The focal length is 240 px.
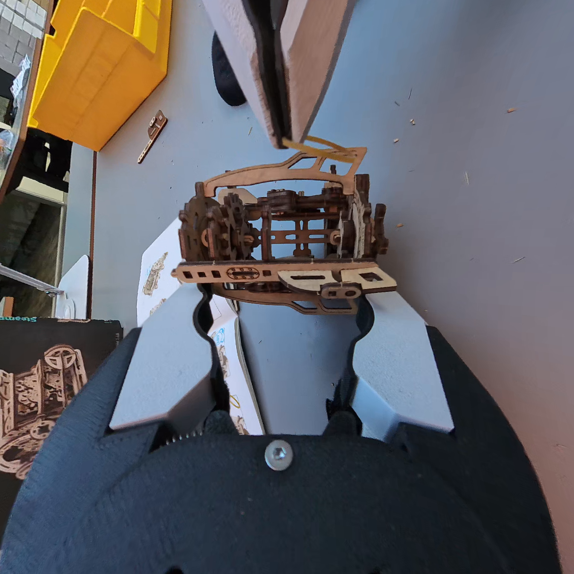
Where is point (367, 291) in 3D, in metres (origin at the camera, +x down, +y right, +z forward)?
(0.002, 0.030, 0.090)

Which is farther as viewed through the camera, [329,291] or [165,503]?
[329,291]

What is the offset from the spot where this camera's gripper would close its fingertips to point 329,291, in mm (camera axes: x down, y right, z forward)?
(16, 17, -59)

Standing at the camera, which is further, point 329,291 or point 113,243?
point 113,243

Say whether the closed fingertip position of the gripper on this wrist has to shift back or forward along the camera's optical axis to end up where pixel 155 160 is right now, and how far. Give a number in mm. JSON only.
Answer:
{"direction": "forward", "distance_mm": 196}

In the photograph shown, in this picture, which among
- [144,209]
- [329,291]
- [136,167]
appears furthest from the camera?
[136,167]

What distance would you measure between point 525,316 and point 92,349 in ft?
1.292

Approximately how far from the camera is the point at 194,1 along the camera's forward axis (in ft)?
1.150

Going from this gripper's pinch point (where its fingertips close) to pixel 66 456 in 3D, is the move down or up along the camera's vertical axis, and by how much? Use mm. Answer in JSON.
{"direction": "down", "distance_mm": 52}

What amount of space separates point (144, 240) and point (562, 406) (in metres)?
0.401

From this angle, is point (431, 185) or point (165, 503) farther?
point (431, 185)

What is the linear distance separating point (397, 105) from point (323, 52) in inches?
4.63

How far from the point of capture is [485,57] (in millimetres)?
131

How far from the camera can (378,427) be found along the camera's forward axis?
0.216 ft

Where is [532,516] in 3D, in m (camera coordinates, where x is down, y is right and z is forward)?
(0.043, 0.046, 0.045)

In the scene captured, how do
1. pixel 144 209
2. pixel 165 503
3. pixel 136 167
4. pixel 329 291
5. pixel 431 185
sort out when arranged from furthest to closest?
pixel 136 167, pixel 144 209, pixel 431 185, pixel 329 291, pixel 165 503

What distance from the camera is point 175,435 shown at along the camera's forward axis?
0.211ft

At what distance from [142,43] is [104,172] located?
24.7 cm

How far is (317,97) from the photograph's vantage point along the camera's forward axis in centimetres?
7.6

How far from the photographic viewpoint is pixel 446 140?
0.448 ft

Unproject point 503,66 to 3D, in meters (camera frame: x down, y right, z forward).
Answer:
(-0.115, 0.113, 0.126)

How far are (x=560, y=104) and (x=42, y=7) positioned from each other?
386.7 centimetres

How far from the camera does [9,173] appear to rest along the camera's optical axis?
171.1 centimetres

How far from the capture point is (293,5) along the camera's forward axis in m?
0.062

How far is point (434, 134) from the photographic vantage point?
0.140 m

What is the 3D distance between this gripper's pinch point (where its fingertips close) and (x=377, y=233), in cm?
6.3

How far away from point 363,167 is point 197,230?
0.121 metres
